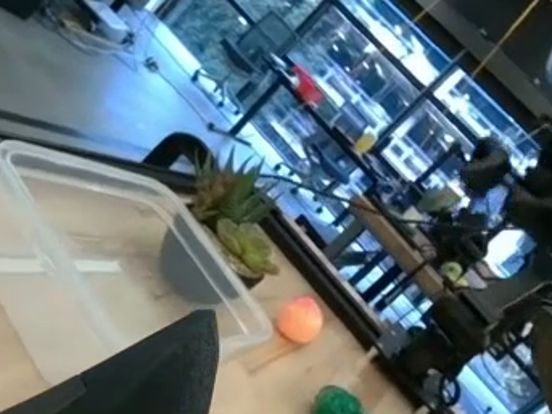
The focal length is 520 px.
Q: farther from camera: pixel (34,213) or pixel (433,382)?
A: pixel (433,382)
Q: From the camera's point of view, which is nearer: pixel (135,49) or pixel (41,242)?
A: pixel (41,242)
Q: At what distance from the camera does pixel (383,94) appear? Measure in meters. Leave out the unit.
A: 4.258
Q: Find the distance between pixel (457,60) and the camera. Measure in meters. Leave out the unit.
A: 4.125
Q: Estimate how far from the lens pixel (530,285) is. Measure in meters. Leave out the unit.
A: 0.625
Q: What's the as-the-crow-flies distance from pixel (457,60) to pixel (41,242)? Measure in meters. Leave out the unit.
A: 4.322
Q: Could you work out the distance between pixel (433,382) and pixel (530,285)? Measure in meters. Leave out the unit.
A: 0.220
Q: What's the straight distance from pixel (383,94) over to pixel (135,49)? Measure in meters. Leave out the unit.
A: 2.034
